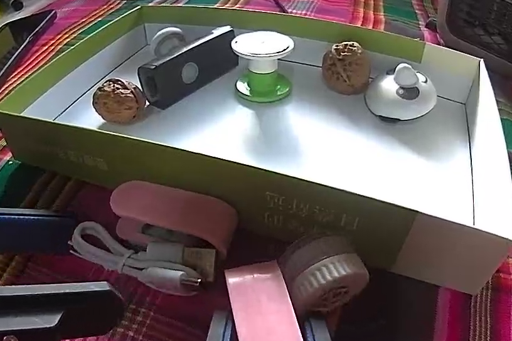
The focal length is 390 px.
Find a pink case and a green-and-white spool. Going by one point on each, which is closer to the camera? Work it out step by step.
Pink case: pixel (179, 214), depth ≈ 13.5 cm
Green-and-white spool: pixel (264, 66), depth ≈ 19.6 cm
Comparison: 13.5 < 19.6
Closer: pink case
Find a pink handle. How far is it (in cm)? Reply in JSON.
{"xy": [267, 339], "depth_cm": 10.3}
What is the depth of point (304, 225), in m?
0.136
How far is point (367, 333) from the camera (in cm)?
12.8
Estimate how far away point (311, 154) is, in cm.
18.2
